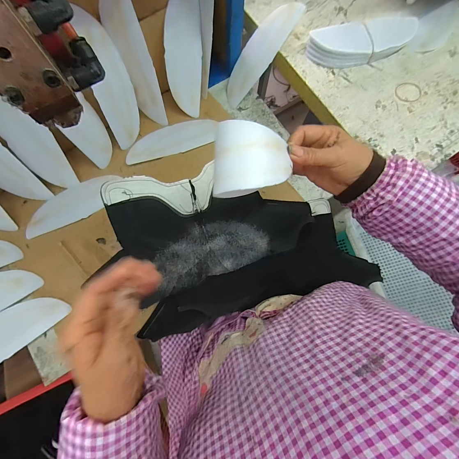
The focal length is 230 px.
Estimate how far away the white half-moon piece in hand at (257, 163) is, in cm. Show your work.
Endpoints: (214, 162), (292, 162)
Physical size ~ 8.4 cm
Apparent size = 292 - 214 = 78 px
Distance = focal length * physical size / apparent size = 230 * 8.4 / 78 = 24.8 cm
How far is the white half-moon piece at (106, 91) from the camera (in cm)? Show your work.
Endpoints: (72, 3), (127, 148)
Physical size ~ 28.5 cm
Apparent size = sqrt((127 - 72)**2 + (148 - 3)**2) = 155 px
Distance = focal length * physical size / apparent size = 230 * 28.5 / 155 = 42.3 cm
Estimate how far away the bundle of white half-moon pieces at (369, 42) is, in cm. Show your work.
Endpoints: (305, 51), (417, 30)
Physical size ~ 22.9 cm
Apparent size = sqrt((417 - 305)**2 + (51 - 30)**2) = 114 px
Distance = focal length * physical size / apparent size = 230 * 22.9 / 114 = 46.2 cm
